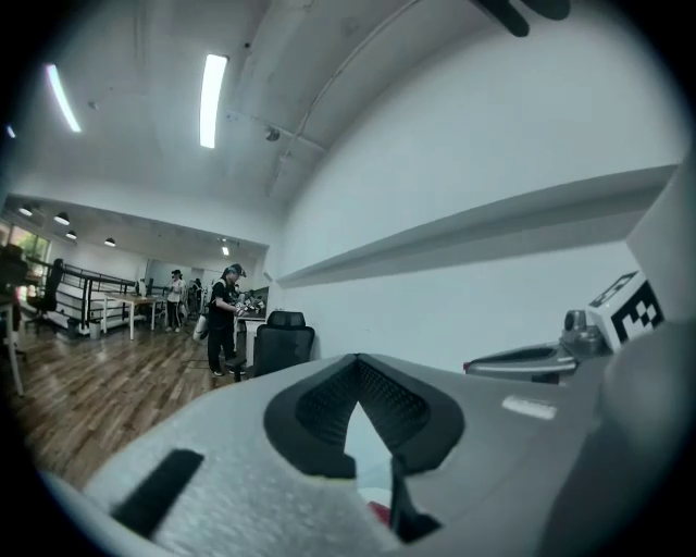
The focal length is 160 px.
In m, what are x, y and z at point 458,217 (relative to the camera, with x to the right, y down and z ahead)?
(0.414, -0.232, 0.547)

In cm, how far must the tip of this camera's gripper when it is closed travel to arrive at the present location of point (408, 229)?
69.1

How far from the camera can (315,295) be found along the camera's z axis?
1.674 m

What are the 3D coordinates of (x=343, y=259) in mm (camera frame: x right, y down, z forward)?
(-60, -135, 1242)

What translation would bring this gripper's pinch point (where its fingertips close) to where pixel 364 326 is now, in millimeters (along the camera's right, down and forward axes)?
(82, 270, 927)

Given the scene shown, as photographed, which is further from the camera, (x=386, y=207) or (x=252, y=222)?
(x=252, y=222)

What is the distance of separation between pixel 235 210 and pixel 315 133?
1.949 metres

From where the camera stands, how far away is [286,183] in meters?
2.494

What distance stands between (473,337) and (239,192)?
12.175ft

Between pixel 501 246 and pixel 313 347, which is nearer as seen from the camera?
pixel 501 246

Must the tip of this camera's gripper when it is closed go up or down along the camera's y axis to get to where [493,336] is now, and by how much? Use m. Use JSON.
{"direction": "down", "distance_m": 0.170}

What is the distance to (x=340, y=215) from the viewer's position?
120.5 centimetres

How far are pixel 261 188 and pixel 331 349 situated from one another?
3190mm

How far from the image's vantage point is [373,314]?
99.9 centimetres

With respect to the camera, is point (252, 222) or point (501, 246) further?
point (252, 222)

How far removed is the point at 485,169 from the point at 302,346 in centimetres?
162.9

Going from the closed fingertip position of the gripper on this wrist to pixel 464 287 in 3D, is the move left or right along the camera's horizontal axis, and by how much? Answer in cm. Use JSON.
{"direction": "right", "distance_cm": 46.9}

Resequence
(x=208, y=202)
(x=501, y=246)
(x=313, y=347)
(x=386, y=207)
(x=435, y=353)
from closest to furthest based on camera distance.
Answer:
(x=501, y=246) → (x=435, y=353) → (x=386, y=207) → (x=313, y=347) → (x=208, y=202)

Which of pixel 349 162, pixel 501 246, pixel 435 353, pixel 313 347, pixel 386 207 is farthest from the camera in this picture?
pixel 313 347

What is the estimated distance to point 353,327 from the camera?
1.119 meters

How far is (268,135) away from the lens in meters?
1.372

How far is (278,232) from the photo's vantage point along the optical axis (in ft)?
9.711

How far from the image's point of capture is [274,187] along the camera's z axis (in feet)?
8.508

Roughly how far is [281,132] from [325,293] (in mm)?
1954

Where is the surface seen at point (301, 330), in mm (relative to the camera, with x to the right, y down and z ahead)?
(-443, 479, 1409)

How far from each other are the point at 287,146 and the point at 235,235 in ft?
5.576

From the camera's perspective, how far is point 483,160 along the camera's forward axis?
44.4 cm
